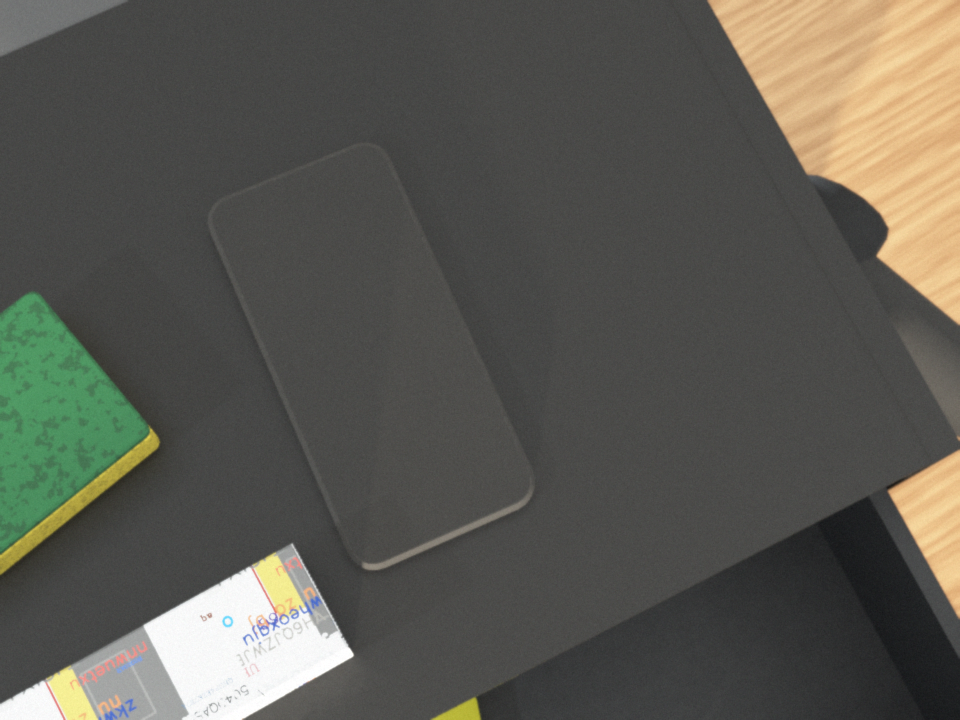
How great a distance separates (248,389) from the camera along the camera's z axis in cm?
64.9

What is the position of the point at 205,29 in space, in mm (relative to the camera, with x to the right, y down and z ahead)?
(-111, -134, 682)

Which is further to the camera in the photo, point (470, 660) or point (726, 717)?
point (726, 717)

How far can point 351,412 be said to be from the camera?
0.639 m

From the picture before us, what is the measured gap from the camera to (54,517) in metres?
0.616

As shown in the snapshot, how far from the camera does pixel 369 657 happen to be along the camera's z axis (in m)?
0.627

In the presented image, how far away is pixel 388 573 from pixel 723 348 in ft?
0.514

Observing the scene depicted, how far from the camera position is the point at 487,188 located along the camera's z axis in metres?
0.671

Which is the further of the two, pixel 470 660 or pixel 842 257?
pixel 842 257

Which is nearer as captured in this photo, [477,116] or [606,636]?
[477,116]

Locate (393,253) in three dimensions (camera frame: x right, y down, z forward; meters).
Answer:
(-0.034, -0.041, 0.655)

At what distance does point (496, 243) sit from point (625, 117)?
7.5 centimetres

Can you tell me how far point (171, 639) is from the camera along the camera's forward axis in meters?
0.587

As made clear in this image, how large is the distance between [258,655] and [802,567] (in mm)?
287

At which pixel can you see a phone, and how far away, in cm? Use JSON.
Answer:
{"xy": [370, 356], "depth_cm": 64.5}

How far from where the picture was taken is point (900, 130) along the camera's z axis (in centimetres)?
139.0

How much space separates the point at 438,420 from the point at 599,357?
6.9cm

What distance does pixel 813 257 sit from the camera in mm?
669
